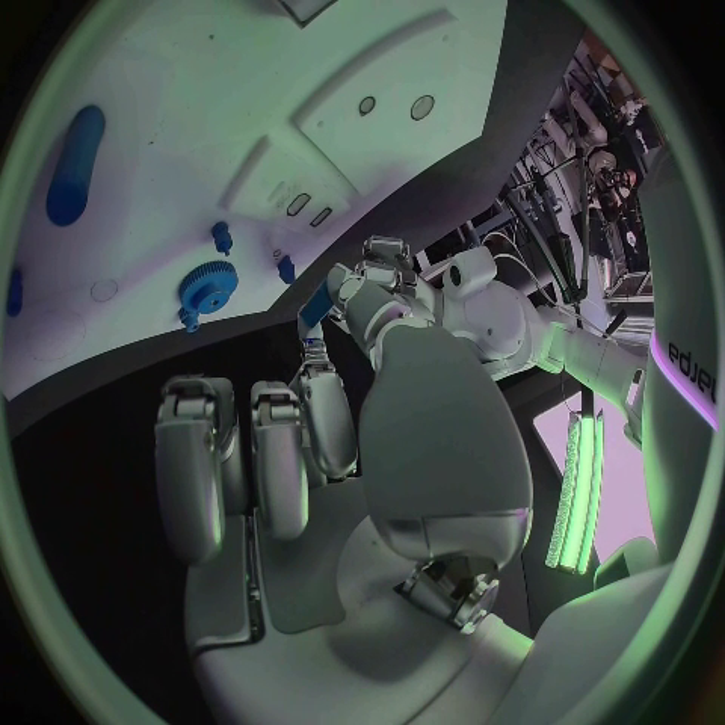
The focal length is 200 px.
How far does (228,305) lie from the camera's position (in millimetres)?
241

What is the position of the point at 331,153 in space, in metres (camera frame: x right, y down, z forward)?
(-0.018, -0.120, 0.116)

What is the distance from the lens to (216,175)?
8.7 centimetres

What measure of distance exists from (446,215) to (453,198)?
0.071 meters

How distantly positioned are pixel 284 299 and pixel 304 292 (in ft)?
0.135

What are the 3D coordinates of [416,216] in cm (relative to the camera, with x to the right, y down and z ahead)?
(10.7, -21.0, 32.2)

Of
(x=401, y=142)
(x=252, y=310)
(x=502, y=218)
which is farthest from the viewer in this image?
(x=502, y=218)

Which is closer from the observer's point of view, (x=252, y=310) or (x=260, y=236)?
(x=260, y=236)

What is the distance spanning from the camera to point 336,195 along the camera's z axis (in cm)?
16.6

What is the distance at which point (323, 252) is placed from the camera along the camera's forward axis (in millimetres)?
278

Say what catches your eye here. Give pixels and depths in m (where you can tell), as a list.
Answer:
- blue gear [204, 286]: 0.152 m
- small blue peg [313, 313]

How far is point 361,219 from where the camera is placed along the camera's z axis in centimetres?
24.7

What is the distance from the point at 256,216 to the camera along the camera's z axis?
0.436 feet

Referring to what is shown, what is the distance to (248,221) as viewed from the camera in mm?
140

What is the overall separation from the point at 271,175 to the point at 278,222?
0.157 ft

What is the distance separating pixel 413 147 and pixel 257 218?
0.490 feet

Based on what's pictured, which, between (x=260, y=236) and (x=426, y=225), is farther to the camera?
(x=426, y=225)

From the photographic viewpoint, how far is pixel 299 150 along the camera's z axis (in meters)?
0.108
